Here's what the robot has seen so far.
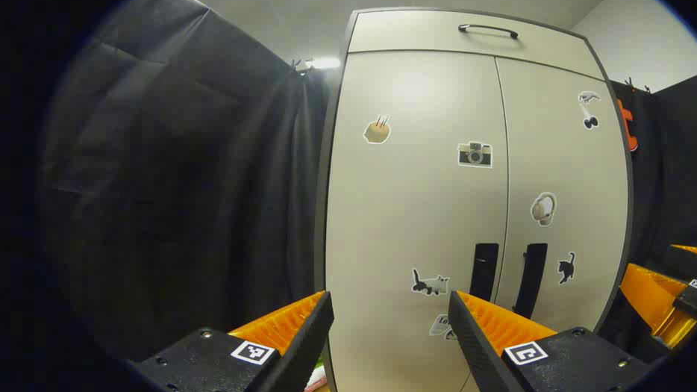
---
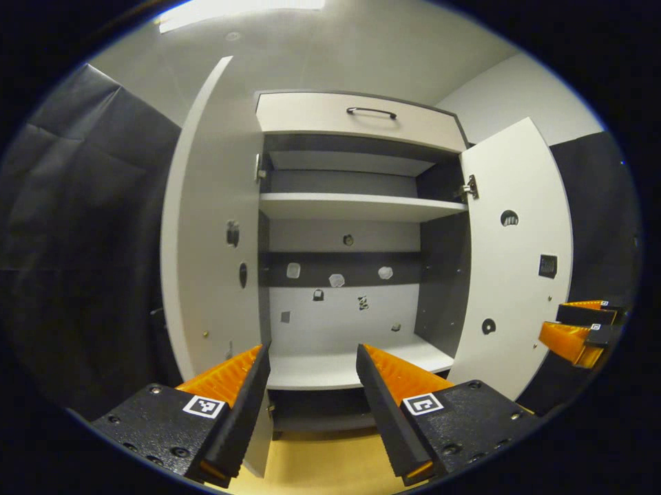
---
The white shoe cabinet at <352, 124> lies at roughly three hundred sixty-eight millimetres from the camera.
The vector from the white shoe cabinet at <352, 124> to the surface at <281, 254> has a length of four hundred twenty-two millimetres.
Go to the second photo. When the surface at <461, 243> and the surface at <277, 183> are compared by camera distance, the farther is the surface at <277, 183>.
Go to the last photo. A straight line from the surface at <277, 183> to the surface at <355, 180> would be two hundred thirty-nine millimetres long.
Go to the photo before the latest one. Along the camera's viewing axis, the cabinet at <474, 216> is two hundred seventy-six millimetres out.
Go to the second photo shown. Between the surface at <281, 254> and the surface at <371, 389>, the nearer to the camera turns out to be the surface at <371, 389>.
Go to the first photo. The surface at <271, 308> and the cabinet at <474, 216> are eight hundred sixty-four millimetres apart.
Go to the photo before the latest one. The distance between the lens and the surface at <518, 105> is two hundred fifty-six millimetres.
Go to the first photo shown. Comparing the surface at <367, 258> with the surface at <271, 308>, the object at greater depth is the surface at <271, 308>.
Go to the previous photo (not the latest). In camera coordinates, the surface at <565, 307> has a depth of two hundred sixteen millimetres.
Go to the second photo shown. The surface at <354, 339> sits six hundred thirty-nine millimetres from the camera.
